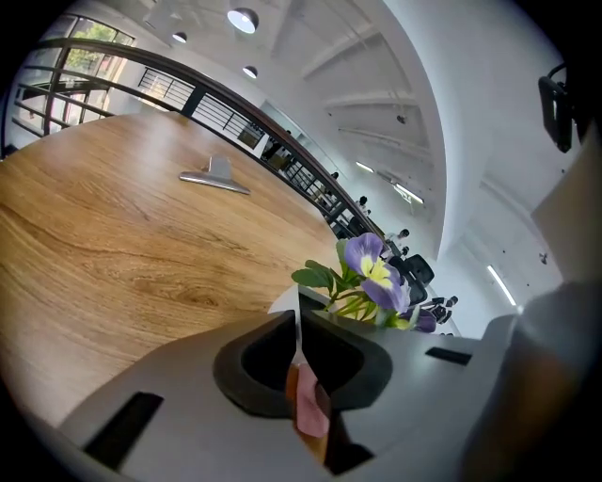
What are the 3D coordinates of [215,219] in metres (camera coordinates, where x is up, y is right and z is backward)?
(0.034, -0.125, -0.201)

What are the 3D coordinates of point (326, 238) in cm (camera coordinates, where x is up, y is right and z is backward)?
(1.4, 12.8, -60.5)

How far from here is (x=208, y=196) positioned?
0.728 ft

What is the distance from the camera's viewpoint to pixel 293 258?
0.294 meters

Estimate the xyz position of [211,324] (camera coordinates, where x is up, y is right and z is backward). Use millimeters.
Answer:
(-75, -78, -107)

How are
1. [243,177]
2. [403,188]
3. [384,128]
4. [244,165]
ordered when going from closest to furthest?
[243,177], [244,165], [384,128], [403,188]

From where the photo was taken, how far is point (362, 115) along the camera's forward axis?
3018 millimetres

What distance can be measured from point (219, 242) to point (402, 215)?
207.69 inches

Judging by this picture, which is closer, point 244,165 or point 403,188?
point 244,165

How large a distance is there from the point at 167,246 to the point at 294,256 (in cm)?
22.9

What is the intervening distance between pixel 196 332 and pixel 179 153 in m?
0.348

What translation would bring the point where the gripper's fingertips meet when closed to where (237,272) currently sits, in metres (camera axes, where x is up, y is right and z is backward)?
(0.015, -0.083, -0.060)

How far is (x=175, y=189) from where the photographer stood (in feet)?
0.560

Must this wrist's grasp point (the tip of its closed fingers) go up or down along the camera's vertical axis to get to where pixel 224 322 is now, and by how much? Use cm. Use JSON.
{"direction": "down", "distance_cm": 2.4}

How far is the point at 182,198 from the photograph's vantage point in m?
0.173

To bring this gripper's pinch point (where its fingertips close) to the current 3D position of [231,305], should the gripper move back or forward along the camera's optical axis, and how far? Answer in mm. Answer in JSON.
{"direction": "forward", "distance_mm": 25}

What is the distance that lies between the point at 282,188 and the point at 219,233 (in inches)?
20.59

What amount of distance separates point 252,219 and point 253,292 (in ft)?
0.525

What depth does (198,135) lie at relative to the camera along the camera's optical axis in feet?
1.229

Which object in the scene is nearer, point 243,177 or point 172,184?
point 172,184

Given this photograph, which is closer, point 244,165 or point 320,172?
point 244,165

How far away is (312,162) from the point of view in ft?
2.637

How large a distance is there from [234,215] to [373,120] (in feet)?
15.433

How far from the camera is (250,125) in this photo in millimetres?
4166

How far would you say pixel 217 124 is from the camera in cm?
357.7

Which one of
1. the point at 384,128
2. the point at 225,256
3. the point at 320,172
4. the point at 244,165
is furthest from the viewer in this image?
the point at 384,128

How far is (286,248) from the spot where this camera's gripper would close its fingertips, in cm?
20.0
